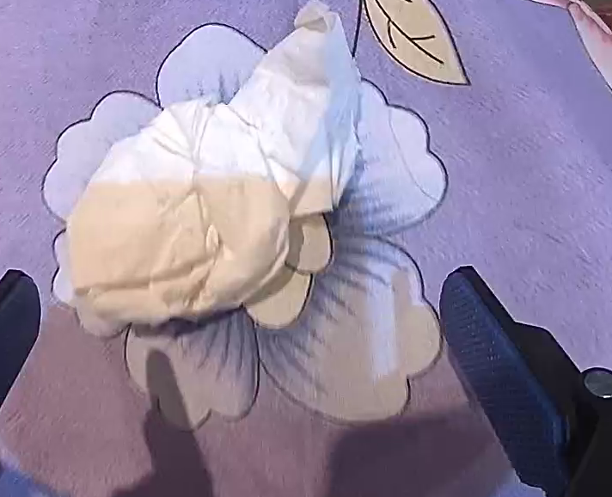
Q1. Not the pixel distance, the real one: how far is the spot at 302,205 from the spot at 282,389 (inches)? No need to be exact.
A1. 2

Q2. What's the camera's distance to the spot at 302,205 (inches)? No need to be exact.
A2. 6

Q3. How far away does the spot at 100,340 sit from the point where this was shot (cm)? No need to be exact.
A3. 17

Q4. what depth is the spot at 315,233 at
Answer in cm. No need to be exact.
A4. 17

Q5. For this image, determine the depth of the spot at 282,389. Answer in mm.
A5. 157

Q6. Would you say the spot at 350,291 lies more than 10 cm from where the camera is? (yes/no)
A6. yes

